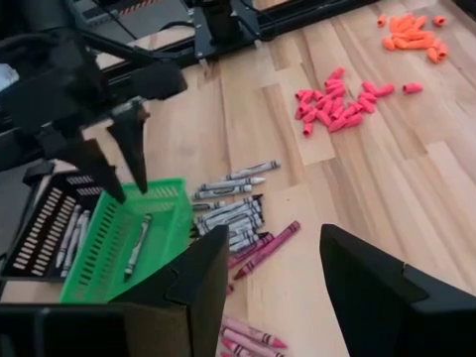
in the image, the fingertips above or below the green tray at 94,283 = above
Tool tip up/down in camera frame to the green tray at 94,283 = down
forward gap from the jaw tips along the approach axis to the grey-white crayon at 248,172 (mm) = 300
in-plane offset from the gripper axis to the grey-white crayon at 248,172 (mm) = 9 left, 81 down
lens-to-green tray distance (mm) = 364
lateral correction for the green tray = left
